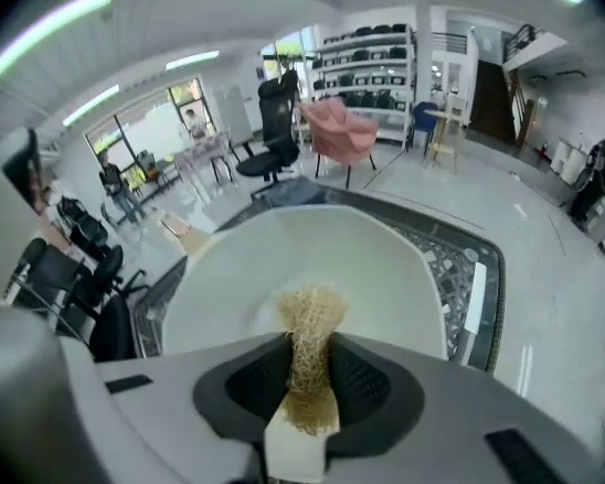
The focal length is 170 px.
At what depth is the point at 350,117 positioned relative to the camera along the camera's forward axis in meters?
1.708

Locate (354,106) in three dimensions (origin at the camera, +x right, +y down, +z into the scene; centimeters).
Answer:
(94.6, -259.9, 262.4)

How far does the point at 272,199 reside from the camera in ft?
1.536

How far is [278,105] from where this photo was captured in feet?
4.384

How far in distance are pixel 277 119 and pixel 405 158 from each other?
76.42 inches

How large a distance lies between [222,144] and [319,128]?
149.1 cm

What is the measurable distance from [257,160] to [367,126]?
1.255 m

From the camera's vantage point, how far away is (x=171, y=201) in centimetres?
302.6

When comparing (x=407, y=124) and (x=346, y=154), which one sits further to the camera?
(x=407, y=124)

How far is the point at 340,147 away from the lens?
5.031 ft

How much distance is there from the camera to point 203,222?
201.0 centimetres

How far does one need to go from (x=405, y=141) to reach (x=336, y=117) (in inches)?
58.52

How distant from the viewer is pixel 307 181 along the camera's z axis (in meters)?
0.512

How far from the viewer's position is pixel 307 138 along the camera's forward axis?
3500 mm

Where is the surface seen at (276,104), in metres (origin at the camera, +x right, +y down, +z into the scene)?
(-0.260, -1.304, 1.342)

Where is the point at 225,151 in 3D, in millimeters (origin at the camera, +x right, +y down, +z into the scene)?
(-1162, -1368, 2278)

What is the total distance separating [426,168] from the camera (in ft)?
6.098

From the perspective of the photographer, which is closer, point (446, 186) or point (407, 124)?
point (446, 186)

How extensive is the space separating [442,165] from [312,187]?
8.502 ft

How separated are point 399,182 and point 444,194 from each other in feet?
1.699
